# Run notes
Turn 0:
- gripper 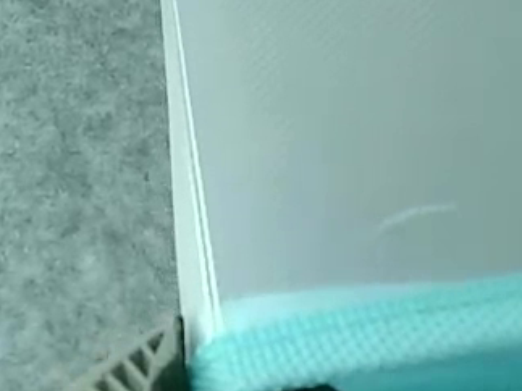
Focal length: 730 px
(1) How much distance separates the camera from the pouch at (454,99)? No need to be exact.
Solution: 17 cm
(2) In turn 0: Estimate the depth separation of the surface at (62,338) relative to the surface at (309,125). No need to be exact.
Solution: 3 cm
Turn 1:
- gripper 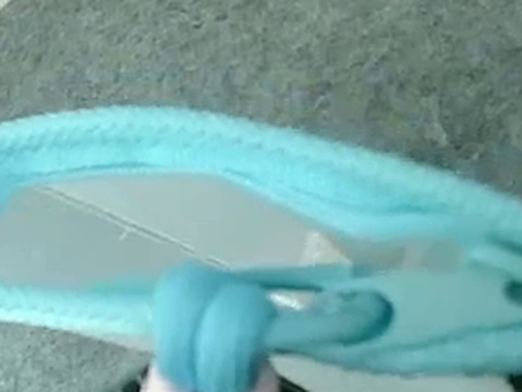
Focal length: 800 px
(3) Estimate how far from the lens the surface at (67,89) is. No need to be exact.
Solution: 39 cm
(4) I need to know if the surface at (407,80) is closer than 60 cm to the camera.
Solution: Yep
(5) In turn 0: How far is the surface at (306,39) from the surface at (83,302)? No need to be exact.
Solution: 9 cm
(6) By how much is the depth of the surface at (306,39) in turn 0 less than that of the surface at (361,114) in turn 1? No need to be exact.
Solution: 15 cm
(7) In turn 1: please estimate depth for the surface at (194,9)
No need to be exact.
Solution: 38 cm
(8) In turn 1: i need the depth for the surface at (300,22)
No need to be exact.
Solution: 35 cm
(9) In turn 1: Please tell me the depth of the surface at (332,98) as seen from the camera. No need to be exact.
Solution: 33 cm
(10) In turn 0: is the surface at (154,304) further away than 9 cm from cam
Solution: Yep
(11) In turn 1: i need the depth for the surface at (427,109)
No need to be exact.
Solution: 32 cm
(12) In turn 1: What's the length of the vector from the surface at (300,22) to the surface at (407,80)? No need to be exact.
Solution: 6 cm
